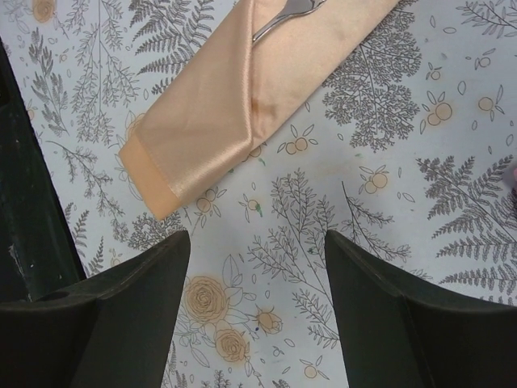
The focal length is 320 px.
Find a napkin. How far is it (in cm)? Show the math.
Location: (237, 90)
Edge pixels: (206, 42), (287, 119)
Size in the image = sqrt((287 - 206)^2 + (119 - 42)^2) = 112 px
Real size: about 8.5 cm
Distance from the camera = focal length * real size / size in the image = 320 * 8.5 / 112 = 24.3 cm
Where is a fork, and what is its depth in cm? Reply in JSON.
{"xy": [286, 14], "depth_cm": 22.1}
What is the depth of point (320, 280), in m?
0.23
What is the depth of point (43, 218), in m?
0.31
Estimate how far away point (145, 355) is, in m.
0.09
